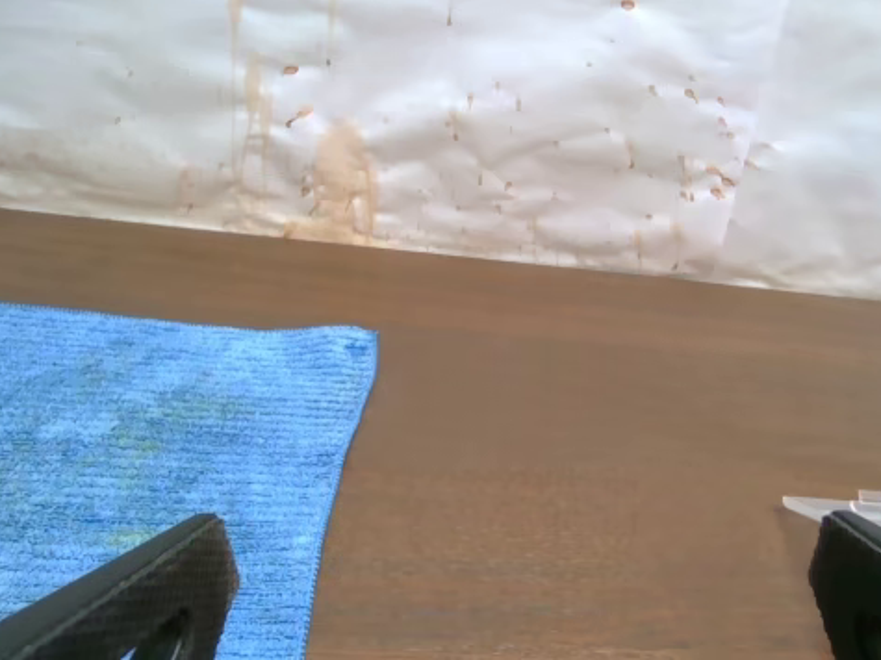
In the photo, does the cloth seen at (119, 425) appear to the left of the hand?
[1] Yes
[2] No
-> 1
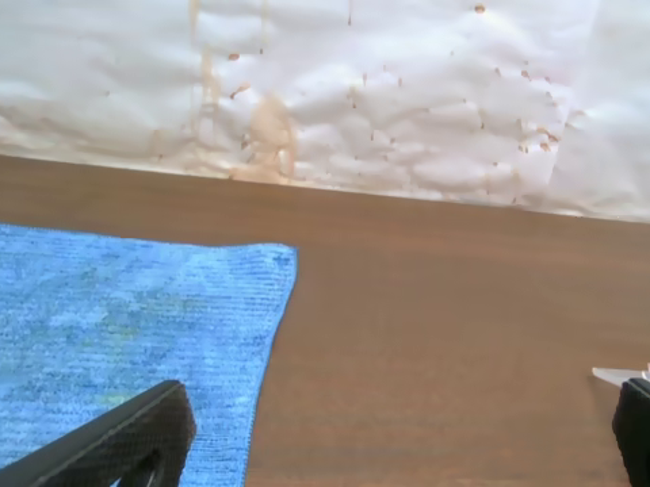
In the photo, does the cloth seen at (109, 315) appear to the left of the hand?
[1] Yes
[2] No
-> 1
